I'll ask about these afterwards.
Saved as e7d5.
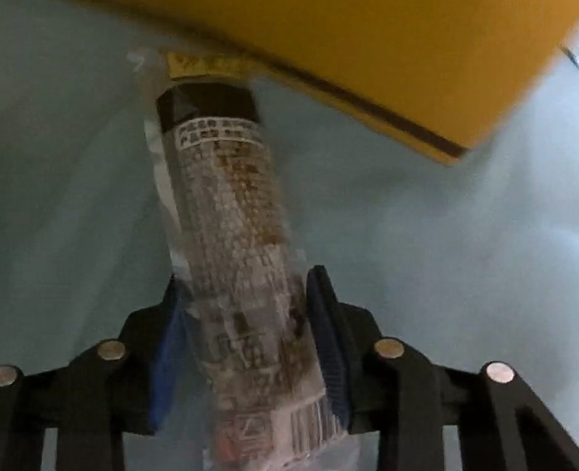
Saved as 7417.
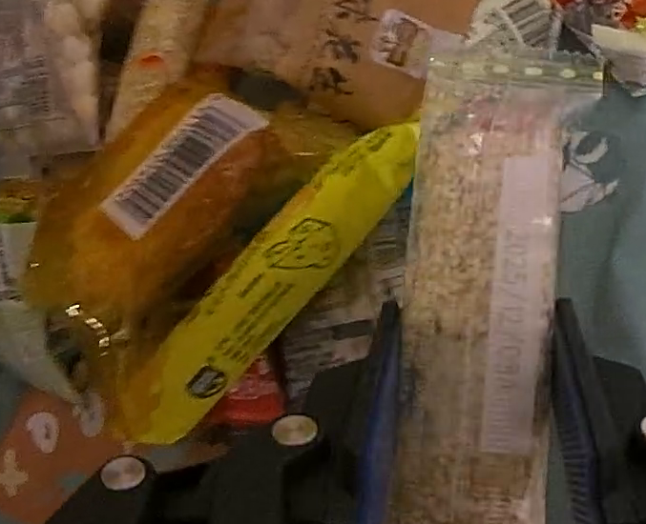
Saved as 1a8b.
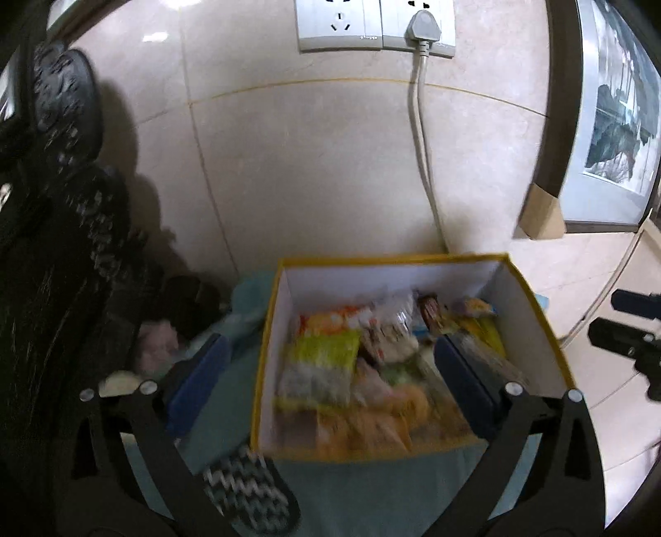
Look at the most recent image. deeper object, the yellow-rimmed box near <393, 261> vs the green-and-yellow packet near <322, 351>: the yellow-rimmed box
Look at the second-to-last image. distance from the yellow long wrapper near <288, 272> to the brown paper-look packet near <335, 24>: 0.085 meters
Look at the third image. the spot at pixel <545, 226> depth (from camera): 0.288 meters
